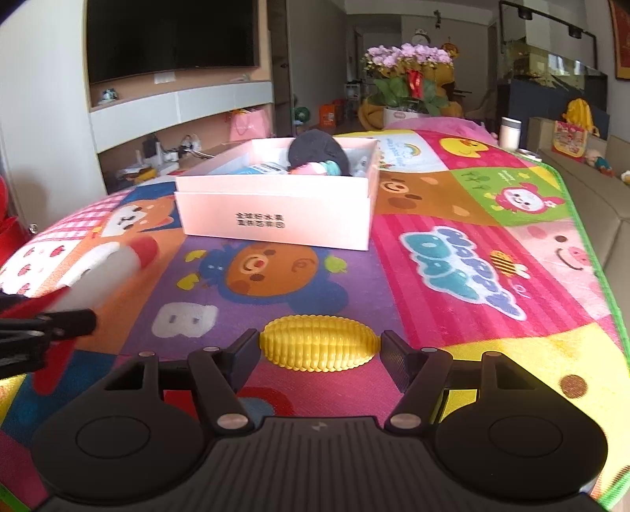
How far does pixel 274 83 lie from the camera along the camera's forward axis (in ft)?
7.36

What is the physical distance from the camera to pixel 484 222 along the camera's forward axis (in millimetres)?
335

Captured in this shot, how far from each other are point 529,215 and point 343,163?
283 millimetres

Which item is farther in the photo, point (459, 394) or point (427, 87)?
point (427, 87)

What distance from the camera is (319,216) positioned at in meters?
0.25

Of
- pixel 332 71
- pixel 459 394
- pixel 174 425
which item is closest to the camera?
pixel 174 425

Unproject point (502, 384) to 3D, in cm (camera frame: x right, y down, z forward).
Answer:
(5.7, 3.7, 7.2)

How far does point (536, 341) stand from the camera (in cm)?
16.5

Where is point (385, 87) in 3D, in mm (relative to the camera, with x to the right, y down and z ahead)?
(293, -784, 1104)

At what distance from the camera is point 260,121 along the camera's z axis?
2113mm

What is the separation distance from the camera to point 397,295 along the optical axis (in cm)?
20.8

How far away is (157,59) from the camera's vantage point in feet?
3.71

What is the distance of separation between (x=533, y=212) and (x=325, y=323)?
406 mm

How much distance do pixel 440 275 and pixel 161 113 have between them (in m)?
1.56

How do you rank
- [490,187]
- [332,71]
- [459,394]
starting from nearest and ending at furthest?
[459,394] < [490,187] < [332,71]

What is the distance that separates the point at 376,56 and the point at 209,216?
124.2 centimetres

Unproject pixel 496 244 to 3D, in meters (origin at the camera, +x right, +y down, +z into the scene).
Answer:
(0.201, -0.023, 0.290)

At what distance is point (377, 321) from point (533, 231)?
290 millimetres

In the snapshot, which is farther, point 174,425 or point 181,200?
point 181,200

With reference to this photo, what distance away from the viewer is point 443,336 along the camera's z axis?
6.72 inches

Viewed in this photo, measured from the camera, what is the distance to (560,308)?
0.645 feet
